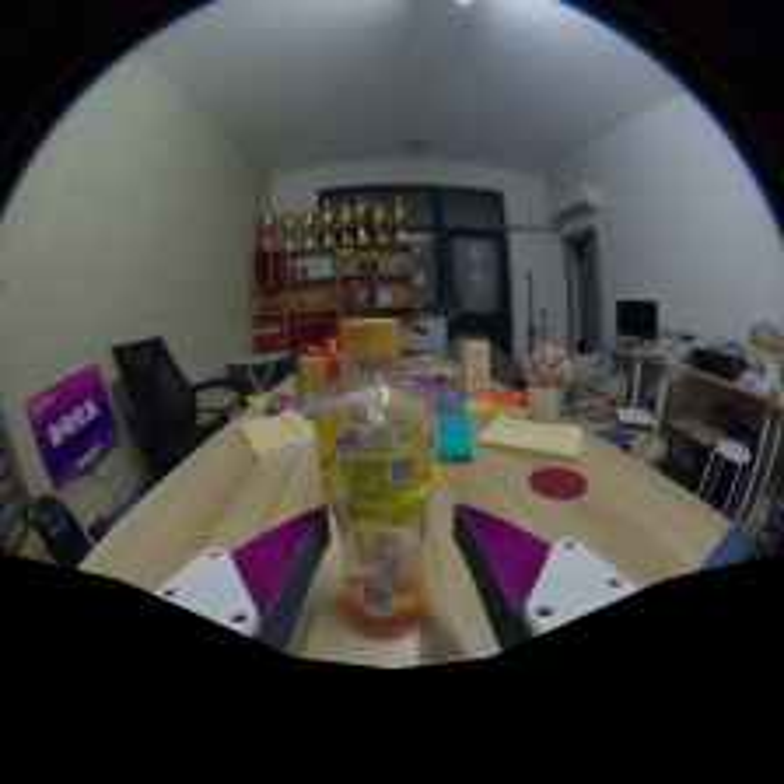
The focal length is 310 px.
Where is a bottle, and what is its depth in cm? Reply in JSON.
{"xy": [372, 425], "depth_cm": 13.8}
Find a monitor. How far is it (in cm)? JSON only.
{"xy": [635, 320], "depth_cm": 215.2}
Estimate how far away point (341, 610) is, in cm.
20.0
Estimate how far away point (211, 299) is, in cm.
235.5
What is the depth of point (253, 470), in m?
0.454
